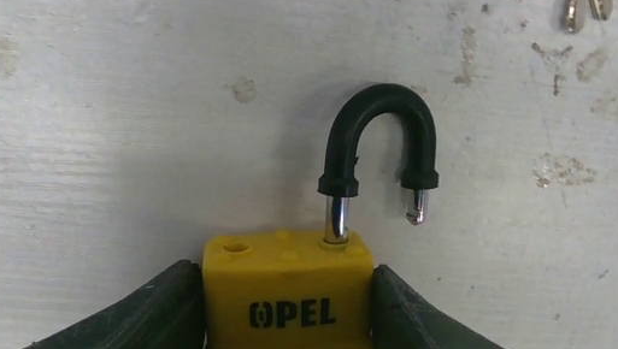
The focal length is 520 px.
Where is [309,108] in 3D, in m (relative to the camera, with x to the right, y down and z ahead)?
(0.000, -0.018, 0.143)

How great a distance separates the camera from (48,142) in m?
0.134

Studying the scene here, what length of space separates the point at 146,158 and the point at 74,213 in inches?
1.00

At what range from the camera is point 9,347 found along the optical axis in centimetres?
14.9

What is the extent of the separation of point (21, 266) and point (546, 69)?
6.24 inches

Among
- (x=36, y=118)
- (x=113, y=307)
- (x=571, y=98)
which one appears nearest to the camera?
(x=113, y=307)

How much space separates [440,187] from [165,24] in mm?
89

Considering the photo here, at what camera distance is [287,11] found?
0.134 metres

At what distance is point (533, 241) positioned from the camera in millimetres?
169

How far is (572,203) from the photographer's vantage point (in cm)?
16.7

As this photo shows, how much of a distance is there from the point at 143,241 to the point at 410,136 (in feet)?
0.263

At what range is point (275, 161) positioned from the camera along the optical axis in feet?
0.479

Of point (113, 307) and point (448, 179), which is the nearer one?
point (113, 307)

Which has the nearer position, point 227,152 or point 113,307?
point 113,307

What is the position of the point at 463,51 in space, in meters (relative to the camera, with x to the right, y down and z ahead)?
(0.042, -0.034, 0.146)

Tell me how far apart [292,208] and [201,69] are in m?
0.046

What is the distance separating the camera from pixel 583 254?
0.175m

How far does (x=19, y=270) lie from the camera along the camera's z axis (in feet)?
0.468

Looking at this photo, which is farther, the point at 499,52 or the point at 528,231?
the point at 528,231

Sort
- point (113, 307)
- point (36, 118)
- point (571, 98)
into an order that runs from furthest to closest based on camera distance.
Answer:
point (571, 98) → point (36, 118) → point (113, 307)

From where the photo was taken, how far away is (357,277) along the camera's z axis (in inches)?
5.17

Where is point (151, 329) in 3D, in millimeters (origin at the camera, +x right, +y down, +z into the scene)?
(-29, 28, 94)

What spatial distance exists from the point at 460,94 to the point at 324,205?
5.0 cm
